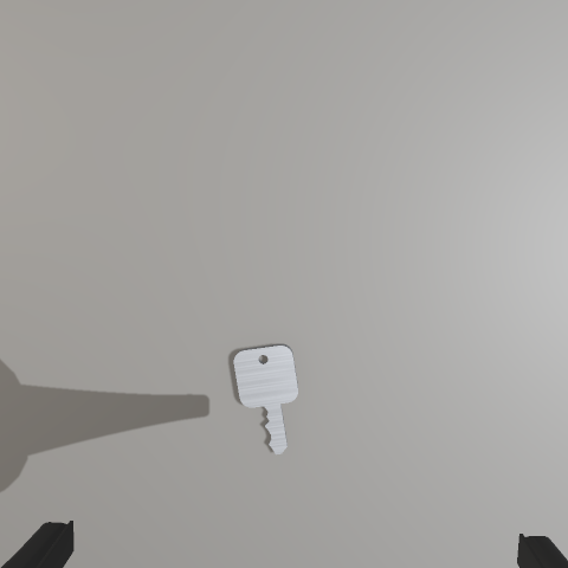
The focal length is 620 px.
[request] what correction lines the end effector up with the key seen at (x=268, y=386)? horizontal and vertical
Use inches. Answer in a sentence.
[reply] To point right at the key seen at (x=268, y=386), I need to shift 0.5 inches to the left and 0.0 inches up.
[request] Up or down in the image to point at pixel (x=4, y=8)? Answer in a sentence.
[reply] To face pixel (x=4, y=8) head-on, the arm should shift in its camera frame up.
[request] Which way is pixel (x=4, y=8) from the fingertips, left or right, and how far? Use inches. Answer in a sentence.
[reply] The lateral offset of pixel (x=4, y=8) from the gripper fingertips is 4.7 inches to the left.
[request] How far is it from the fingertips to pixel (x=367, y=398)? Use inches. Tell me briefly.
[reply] Pixel (x=367, y=398) lies roughly 5.0 inches from the fingertips.
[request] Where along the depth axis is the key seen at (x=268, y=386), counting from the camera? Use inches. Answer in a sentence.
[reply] Looking through the camera, the key seen at (x=268, y=386) is about 10.5 inches away.
